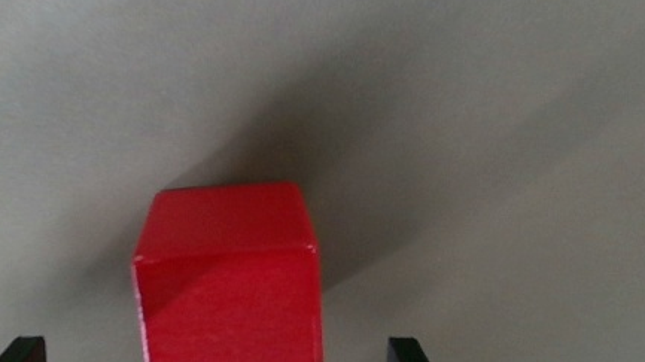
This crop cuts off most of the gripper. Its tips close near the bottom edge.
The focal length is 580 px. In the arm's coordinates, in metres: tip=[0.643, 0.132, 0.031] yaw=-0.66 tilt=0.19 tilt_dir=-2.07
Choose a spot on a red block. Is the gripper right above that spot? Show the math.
Red block: pixel (228, 316)
Spot straight below the gripper: (218, 351)
Gap right in the image ≈ 0.004 m
Gap up in the image ≈ 0.024 m
Image right, in the arm's axes = (cos(yaw), sin(yaw)) = (cos(-0.66), sin(-0.66)) = (0.790, -0.613)
Image up, in the arm's axes = (-sin(yaw), cos(yaw)) = (0.613, 0.790)
Move = gap right × image right + gap up × image up = 0.004 × (0.790, -0.613) + 0.024 × (0.613, 0.790) = (0.018, 0.017) m
New position = tip + move = (0.643, 0.132) + (0.018, 0.017) = (0.661, 0.149) m
Length of the move = √(0.018² + 0.017²) = 0.025 m
Lined up (within 0.02 m)? 0.025 ≥ 0.02, so no
